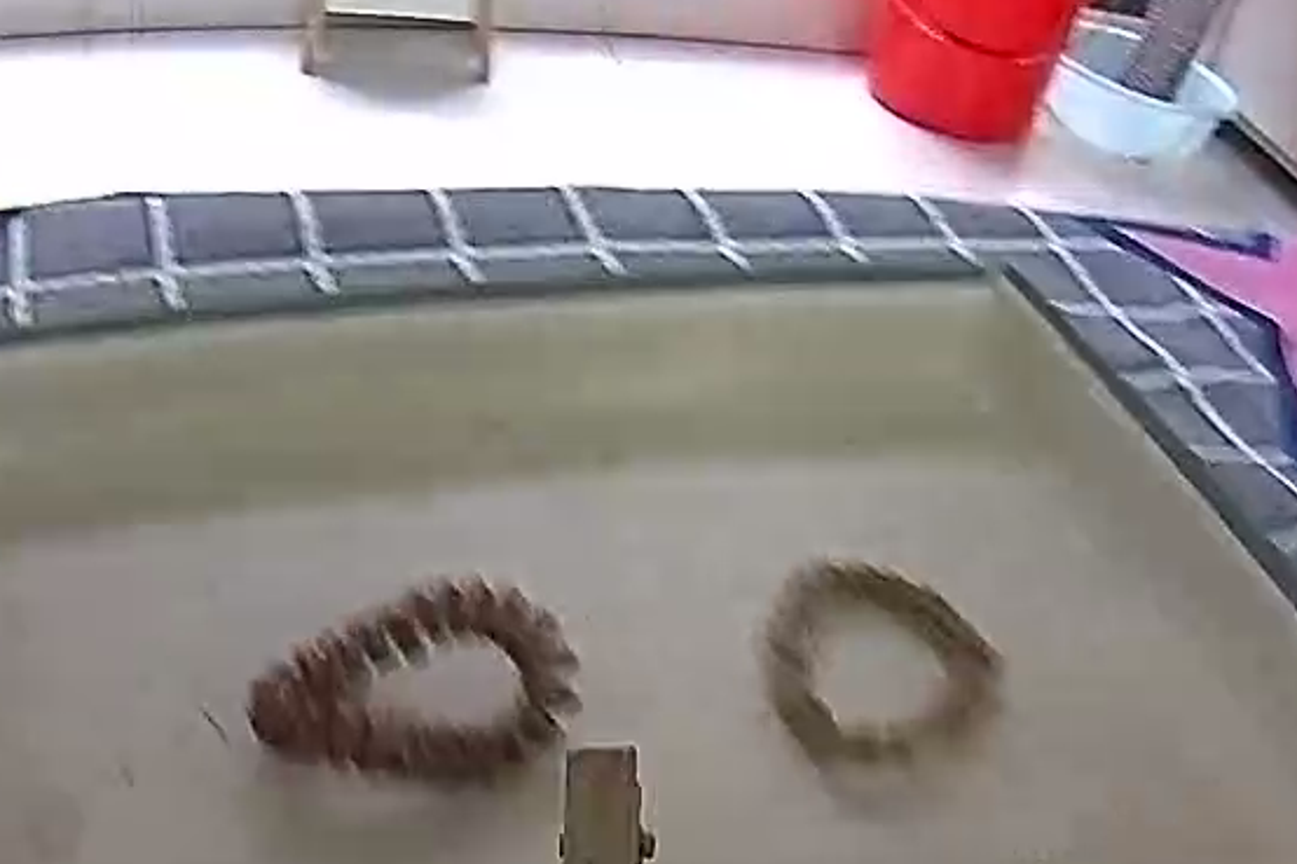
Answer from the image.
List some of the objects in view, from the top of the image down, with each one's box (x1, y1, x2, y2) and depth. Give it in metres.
brown bead bracelet: [761, 560, 1000, 766], 0.309 m
brown bead bracelet: [248, 578, 578, 784], 0.263 m

